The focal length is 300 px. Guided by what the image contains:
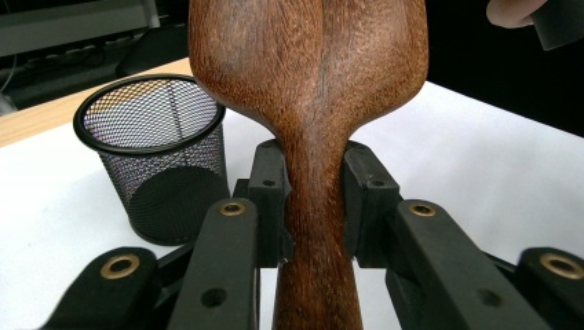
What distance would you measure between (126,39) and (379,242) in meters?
2.289

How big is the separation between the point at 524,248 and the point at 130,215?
0.319 meters

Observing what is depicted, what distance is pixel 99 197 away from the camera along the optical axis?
0.258 metres

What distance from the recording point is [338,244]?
8.6 centimetres

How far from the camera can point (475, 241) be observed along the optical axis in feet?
0.828

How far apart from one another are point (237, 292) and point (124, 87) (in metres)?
0.207

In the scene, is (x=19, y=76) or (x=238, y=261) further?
(x=19, y=76)

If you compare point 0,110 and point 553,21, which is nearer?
point 553,21

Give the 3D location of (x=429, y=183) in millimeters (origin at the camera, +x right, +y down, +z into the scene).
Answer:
(137, 18, 299)

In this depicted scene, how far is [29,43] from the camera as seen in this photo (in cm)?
124.8

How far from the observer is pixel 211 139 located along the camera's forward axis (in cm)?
18.6

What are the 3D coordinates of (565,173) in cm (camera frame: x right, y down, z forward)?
(30.1, 1.0, 32.7)

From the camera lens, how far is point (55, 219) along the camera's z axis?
0.781 ft

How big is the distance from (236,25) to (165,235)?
18.3 centimetres

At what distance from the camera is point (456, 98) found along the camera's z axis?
17.09 inches

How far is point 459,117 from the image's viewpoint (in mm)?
394

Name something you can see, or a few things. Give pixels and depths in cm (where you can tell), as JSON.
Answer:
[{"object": "mesh cup", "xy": [156, 154]}, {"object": "brush handle", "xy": [317, 227], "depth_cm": 8.5}]
